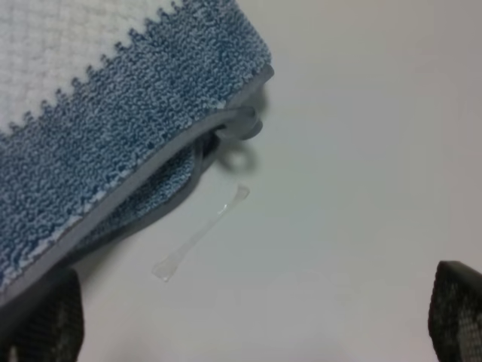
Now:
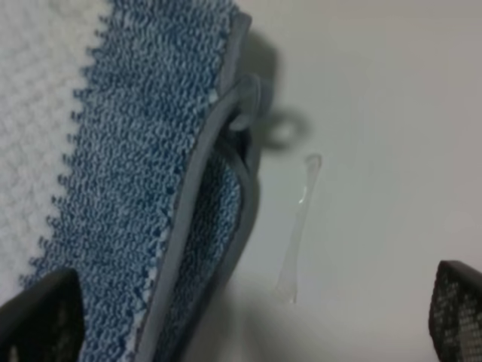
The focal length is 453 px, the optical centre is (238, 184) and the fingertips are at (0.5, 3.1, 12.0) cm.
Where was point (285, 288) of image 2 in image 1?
[166, 266]
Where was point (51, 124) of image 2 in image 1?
[96, 38]
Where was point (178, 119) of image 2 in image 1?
[190, 103]
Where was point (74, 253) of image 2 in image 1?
[48, 142]
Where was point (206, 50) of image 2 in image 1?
[238, 73]
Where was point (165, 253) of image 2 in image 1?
[118, 186]
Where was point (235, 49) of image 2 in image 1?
[254, 86]
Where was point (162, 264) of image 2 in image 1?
[111, 192]
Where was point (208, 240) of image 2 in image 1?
[143, 198]
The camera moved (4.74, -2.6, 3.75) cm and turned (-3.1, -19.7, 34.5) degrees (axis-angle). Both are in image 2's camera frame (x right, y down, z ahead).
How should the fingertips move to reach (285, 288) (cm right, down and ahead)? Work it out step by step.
Match in image 1: (166, 266)
Lens distortion: small
With the camera's turn undone = (166, 266) rotated by (3.1, 19.7, -34.5) degrees = (367, 224)
Parallax in x = 367 - 285 = 82 px
Pixels from centre = 367 - 238 = 129 px
Depth = (focal length * move right - pixels from centre * move ahead) / parallax = (453 * 4.74 - 129 * 3.75) / 82 = (2147.22 - 483.75) / 82 = 1663.47 / 82 = 20.3 cm
Right of the camera = (x - centre x) * depth / focal length = (285 - 238) * 20.3 / 453 = 2.1 cm
Down from the camera = (y - centre y) * depth / focal length = (288 - 184) * 20.3 / 453 = 4.7 cm
From the fingertips = (right, down, depth) - fingertips = (2.1, 4.7, 20.3) - (0.5, 3.1, 12.0) = (1.6, 1.6, 8.3) cm
Between the fingers? no
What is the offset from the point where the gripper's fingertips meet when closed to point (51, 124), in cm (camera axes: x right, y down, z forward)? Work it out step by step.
Match in image 1: (96, 38)
Lens distortion: small
With the camera's turn undone = (96, 38) rotated by (3.1, 19.7, -34.5) degrees = (186, 80)
Parallax in x = 186 - 51 = 135 px
Pixels from centre = 186 - 238 = -52 px
Depth = (focal length * move right - pixels from centre * move ahead) / parallax = (453 * 4.74 - (-52) * 3.75) / 135 = (2147.22 - (-195)) / 135 = 2342.22 / 135 = 17.3 cm
Right of the camera = (x - centre x) * depth / focal length = (51 - 238) * 17.3 / 453 = -7.1 cm
Down from the camera = (y - centre y) * depth / focal length = (124 - 184) * 17.3 / 453 = -2.3 cm
From the fingertips = (right, down, depth) - fingertips = (-7.1, -2.3, 17.3) - (0.5, 3.1, 12.0) = (-7.6, -5.4, 5.3) cm
Between the fingers? no
